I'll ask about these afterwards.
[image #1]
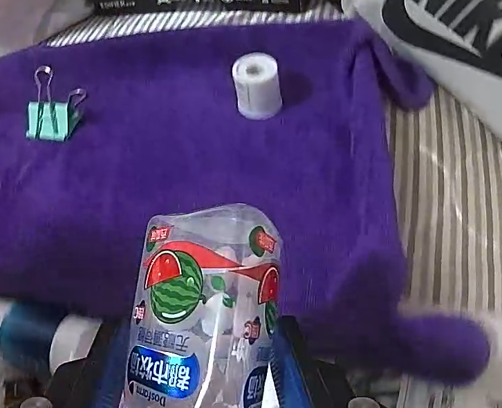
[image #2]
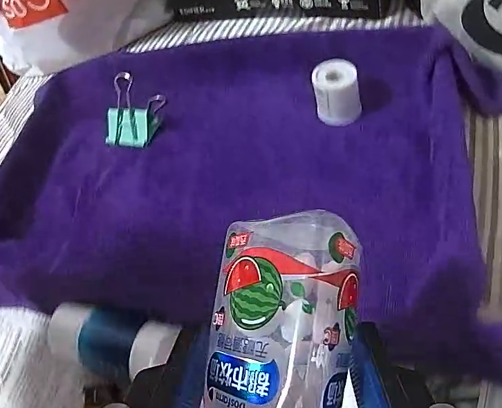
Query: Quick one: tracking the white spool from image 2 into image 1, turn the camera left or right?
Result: left
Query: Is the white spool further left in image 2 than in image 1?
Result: no
